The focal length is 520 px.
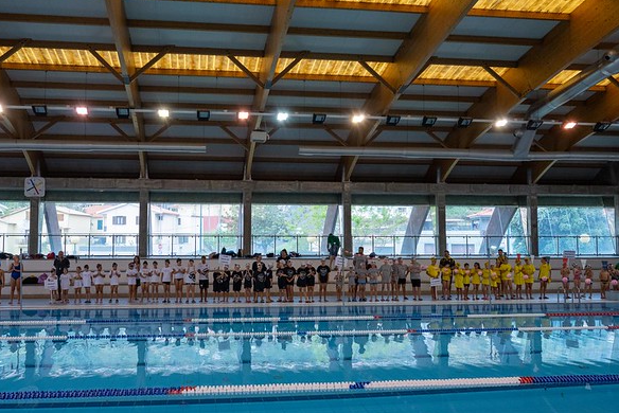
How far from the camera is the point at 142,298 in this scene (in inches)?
508

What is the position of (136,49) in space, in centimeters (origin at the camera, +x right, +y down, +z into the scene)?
(-404, -367, 1184)

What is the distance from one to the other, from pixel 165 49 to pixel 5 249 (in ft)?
31.0

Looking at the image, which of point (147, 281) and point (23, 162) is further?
point (23, 162)

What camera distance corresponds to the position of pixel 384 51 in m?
12.8

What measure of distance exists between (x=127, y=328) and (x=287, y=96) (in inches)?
322

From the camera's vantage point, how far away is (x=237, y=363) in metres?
6.81

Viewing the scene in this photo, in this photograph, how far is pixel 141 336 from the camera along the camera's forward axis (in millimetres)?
8586

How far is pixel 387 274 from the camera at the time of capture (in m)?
13.9

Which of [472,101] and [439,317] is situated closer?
[439,317]

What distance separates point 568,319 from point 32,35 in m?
13.1

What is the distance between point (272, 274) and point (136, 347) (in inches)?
309

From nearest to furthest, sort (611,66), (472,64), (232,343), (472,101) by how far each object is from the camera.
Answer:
(232,343)
(611,66)
(472,64)
(472,101)

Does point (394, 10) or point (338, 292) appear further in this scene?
point (338, 292)

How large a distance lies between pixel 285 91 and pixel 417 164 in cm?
653

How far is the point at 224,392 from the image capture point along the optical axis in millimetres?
5488

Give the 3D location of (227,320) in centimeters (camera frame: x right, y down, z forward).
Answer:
(-165, 228, 1034)

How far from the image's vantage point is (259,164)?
1791cm

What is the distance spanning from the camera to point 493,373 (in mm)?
6453

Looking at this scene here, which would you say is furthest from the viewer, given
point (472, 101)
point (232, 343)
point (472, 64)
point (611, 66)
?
point (472, 101)

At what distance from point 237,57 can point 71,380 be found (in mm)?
9237

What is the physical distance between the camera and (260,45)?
12.2 meters

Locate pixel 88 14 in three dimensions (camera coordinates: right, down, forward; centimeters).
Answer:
(-464, -403, 1058)
